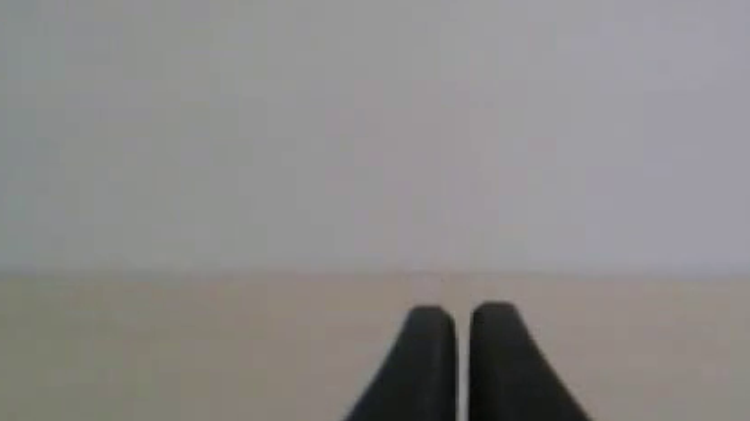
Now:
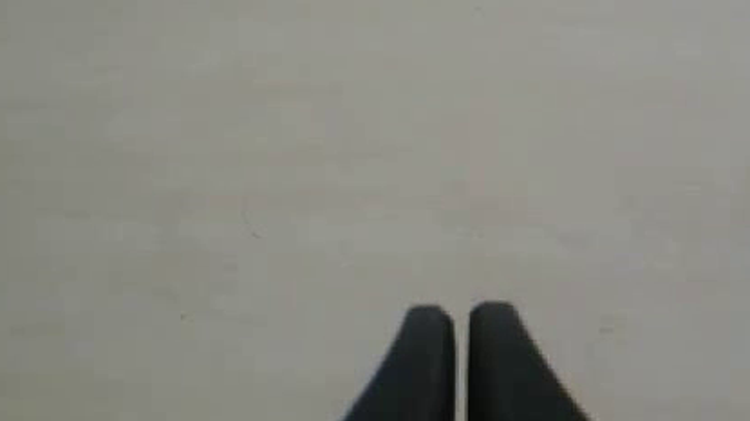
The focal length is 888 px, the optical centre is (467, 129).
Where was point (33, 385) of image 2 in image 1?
out of view
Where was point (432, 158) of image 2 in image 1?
out of view
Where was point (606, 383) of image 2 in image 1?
out of view
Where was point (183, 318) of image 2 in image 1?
out of view
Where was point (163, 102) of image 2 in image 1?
out of view
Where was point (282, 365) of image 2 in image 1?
out of view
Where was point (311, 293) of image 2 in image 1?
out of view
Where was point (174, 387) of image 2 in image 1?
out of view
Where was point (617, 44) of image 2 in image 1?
out of view
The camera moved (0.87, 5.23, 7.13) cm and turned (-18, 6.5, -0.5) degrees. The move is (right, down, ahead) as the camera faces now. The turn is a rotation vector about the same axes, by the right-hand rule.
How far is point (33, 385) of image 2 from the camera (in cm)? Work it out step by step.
Same point in image 1: out of view, so can't triangulate
Estimated depth: about 32.2 cm
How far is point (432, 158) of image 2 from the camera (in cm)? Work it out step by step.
Same point in image 1: out of view, so can't triangulate
Estimated depth: about 42.4 cm
